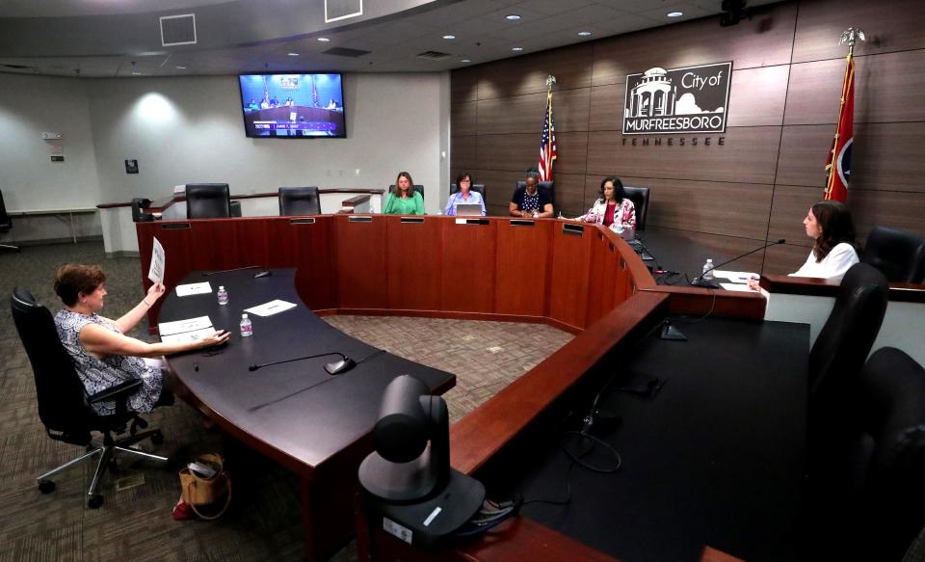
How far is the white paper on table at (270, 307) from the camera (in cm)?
282.6
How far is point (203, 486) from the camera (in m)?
2.143
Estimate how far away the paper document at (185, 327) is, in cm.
250.8
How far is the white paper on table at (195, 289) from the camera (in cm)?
320.7
